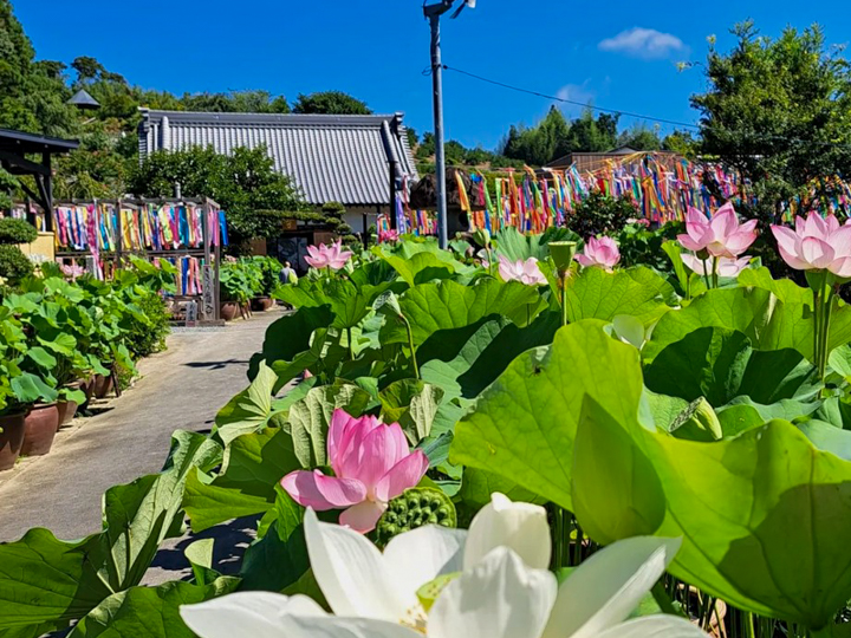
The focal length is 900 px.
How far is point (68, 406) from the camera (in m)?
5.39
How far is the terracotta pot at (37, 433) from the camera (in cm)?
463.7
